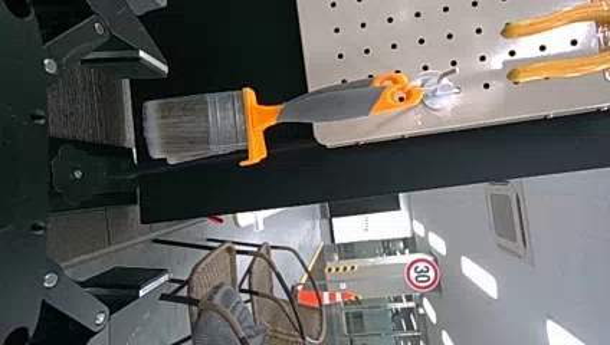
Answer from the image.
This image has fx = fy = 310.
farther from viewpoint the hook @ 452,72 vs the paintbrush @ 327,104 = the hook
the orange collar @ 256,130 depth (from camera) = 25.8 centimeters
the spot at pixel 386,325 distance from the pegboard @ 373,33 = 319.4 centimeters
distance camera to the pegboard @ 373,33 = 33.9 centimeters
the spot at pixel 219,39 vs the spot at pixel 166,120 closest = the spot at pixel 166,120
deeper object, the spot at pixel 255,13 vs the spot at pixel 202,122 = the spot at pixel 255,13
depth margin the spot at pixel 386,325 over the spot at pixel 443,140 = 264.0 centimeters
